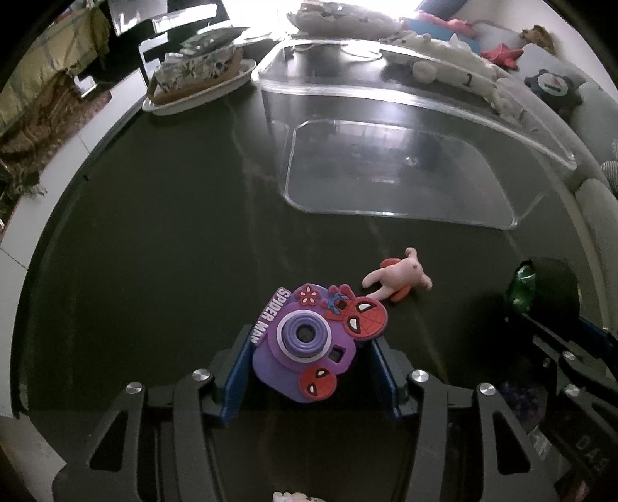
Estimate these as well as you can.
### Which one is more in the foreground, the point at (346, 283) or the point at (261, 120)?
The point at (346, 283)

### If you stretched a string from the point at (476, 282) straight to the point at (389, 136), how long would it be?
Roughly 0.163 m

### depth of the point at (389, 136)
Roughly 0.206 m

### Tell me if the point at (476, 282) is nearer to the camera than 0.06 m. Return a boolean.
False

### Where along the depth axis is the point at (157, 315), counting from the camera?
Roughly 0.133 m

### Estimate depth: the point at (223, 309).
Roughly 0.135 m

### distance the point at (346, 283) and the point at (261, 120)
Roughly 0.208 m

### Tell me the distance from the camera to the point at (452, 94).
Roughly 0.165 m

